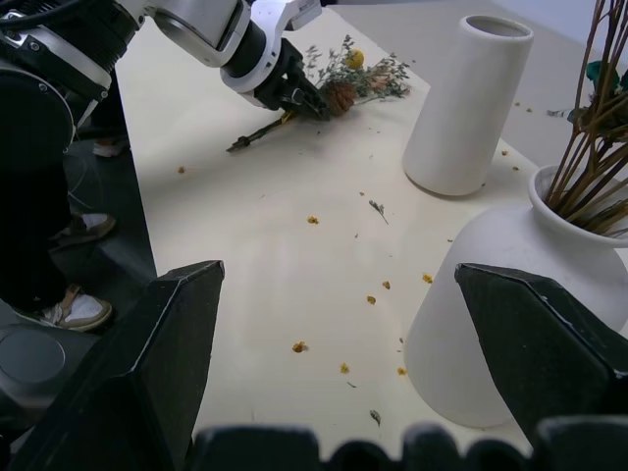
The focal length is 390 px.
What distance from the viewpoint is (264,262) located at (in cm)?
29.0

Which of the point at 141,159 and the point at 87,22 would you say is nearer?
the point at 87,22

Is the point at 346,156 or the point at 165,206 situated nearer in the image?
the point at 165,206

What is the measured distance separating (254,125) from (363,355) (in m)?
0.277

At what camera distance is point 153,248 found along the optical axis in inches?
11.41

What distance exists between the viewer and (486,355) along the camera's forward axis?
0.302 feet

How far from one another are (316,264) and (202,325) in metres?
0.208

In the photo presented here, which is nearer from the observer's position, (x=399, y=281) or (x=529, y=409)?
(x=529, y=409)

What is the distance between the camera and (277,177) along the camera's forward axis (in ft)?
1.185

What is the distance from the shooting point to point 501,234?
17.0 cm

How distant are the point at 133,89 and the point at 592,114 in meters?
0.459

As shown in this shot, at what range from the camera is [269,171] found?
1.201 feet

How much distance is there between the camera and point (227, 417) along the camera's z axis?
0.692 feet

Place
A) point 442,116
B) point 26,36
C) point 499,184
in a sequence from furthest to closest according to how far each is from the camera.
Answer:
1. point 499,184
2. point 442,116
3. point 26,36

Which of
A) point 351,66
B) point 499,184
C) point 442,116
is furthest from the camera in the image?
point 351,66

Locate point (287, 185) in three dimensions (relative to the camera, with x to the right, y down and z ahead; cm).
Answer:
(-2.0, -4.4, 35.4)

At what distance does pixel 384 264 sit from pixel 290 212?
0.090 metres

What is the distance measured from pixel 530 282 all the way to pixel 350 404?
170 millimetres

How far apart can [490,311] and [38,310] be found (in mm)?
1181

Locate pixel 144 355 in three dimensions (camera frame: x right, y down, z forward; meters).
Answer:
(-0.025, 0.018, 0.059)

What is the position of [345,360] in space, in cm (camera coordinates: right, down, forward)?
(2.2, 7.8, 24.0)

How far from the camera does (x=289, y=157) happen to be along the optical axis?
384mm

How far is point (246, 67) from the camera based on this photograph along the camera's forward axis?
1.124ft
